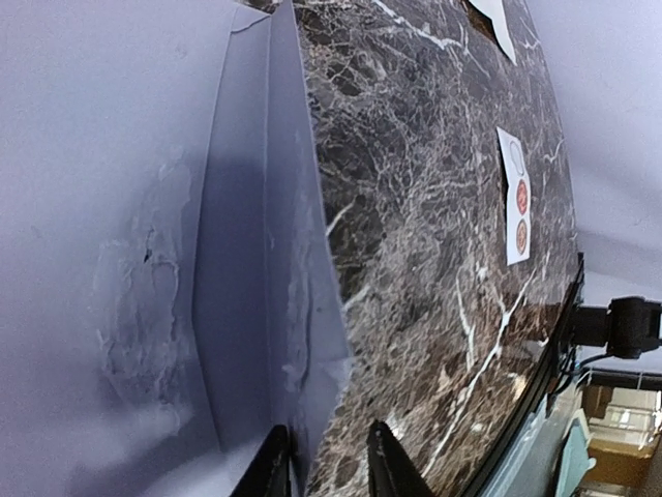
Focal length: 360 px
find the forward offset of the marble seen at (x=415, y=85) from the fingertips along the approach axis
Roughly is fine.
5 inches
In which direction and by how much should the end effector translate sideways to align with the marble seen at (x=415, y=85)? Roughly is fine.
2 inches right
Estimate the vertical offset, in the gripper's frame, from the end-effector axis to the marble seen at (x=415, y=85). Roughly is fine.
4 inches up
